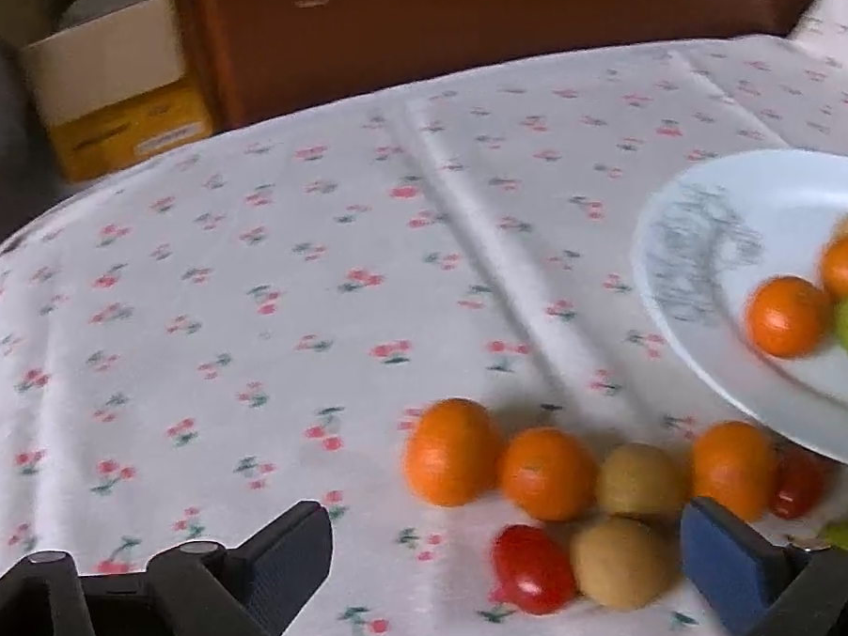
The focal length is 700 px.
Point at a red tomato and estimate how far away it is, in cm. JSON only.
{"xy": [533, 572], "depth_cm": 18.4}
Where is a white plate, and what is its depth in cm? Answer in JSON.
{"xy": [742, 220], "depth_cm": 30.7}
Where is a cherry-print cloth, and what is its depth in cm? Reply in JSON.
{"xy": [225, 334], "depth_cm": 26.7}
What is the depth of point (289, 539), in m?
0.12
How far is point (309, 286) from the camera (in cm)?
28.7
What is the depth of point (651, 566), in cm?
18.2
